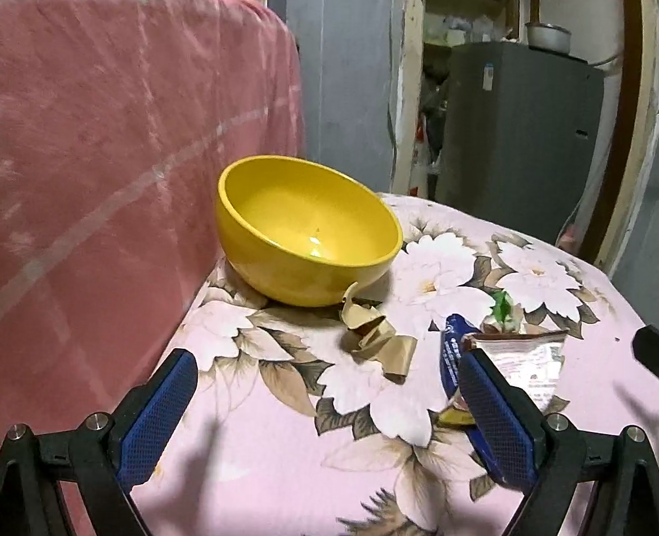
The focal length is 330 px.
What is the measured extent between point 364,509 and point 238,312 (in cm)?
14.3

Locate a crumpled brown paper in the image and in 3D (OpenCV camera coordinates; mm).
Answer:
[379,338], at (30, 43, 195)

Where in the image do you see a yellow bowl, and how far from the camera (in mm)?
[307, 232], 294 mm

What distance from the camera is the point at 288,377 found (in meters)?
0.178

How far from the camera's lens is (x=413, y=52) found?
21.01 inches

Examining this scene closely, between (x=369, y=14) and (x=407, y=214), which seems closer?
(x=407, y=214)

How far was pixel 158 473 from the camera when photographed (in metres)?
0.119

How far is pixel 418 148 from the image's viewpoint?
1.474 m

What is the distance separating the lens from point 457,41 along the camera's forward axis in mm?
1461

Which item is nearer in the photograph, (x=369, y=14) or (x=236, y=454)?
(x=236, y=454)

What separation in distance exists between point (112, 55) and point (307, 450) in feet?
0.705

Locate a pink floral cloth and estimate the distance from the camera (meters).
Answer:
(270,488), 0.124 meters

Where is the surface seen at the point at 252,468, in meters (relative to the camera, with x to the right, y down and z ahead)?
(-0.036, 0.095, 0.131)

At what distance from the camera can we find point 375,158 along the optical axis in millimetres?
663

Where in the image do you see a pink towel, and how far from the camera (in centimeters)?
[56,141], 8.7 centimeters

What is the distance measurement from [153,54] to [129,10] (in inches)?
1.34

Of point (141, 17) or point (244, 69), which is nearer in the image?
point (141, 17)

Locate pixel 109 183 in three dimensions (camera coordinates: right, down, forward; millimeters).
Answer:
(-104, -40, 126)

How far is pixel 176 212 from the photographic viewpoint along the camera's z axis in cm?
19.6

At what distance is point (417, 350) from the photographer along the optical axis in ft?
0.712

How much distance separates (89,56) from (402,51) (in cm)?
60.9
